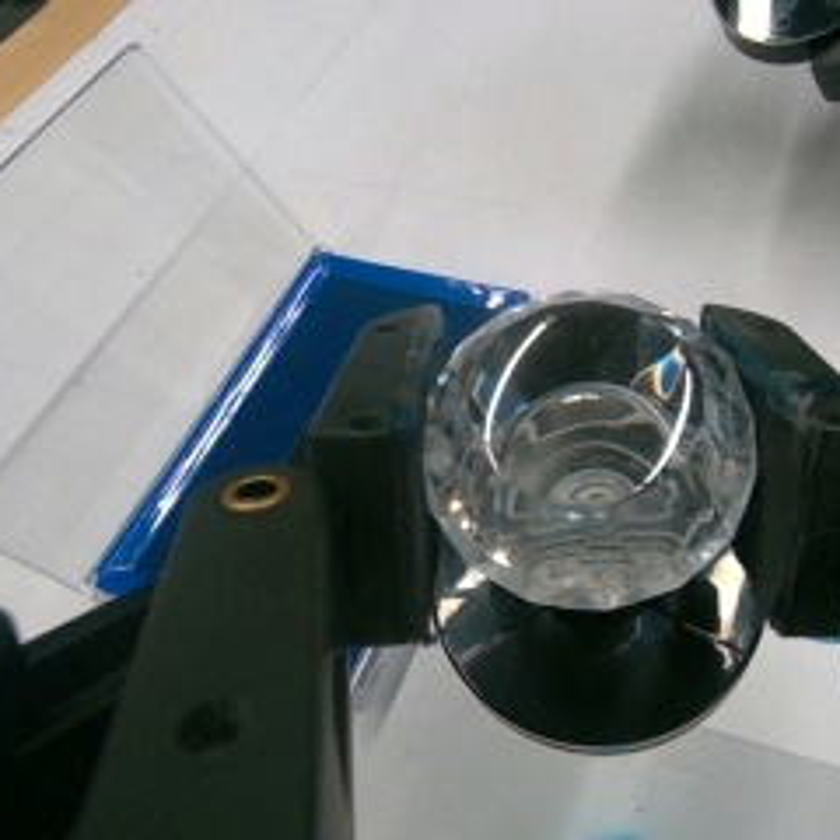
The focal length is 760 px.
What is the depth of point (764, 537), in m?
0.09
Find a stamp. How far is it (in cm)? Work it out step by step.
Location: (589, 460)
Edge pixels: (587, 295), (597, 749)
Span in the image = √((597 − 587)² + (749 − 295)²) = 454 px
True span ≈ 6.1 cm
Distance = focal length × true span / span in the image = 760 × 6.1 / 454 = 10.2 cm
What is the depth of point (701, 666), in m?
0.10
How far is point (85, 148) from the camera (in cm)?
20.9
